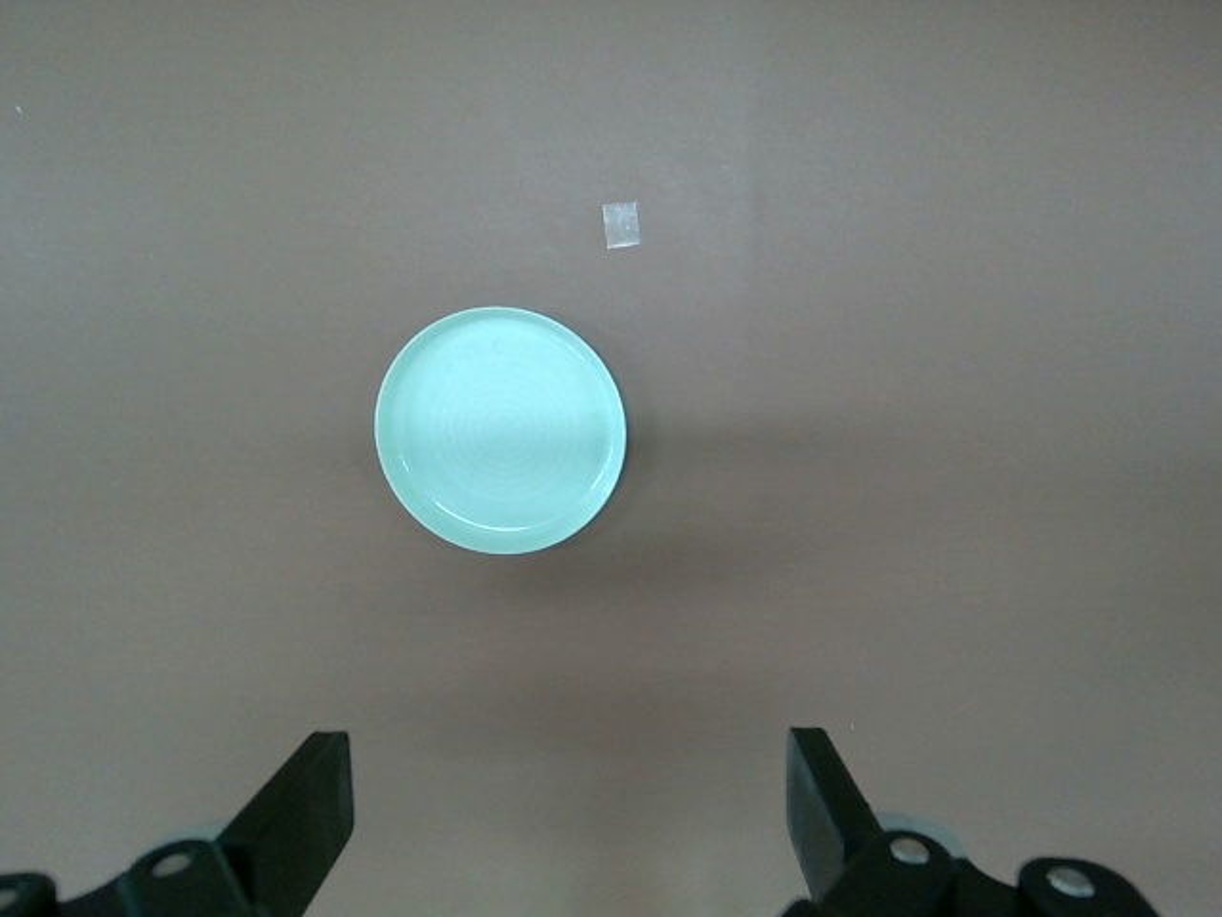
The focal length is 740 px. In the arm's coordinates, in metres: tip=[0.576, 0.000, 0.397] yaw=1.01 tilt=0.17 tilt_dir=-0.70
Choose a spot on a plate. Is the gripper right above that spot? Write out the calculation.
Plate: pixel (499, 415)
Going straight down, the gripper lands at: (615, 418)
Offset right in the image ≈ -0.088 m
Offset up in the image ≈ 0.000 m
Image right, in the arm's axes = (cos(yaw), sin(yaw)) = (cos(1.01), sin(1.01)) = (0.532, 0.847)
Image up, in the arm's axes = (-sin(yaw), cos(yaw)) = (-0.847, 0.532)
Move = offset right × image right + offset up × image up = -0.088 × (0.532, 0.847) + 0.000 × (-0.847, 0.532) = (-0.047, -0.075) m
Target = tip + move = (0.576, 0.000) + (-0.047, -0.075) = (0.529, -0.075) m
Distance to move = √((-0.047)² + (-0.075)²) = 0.089 m
Lined up (within 0.02 m)? 0.089 ≥ 0.02, so no
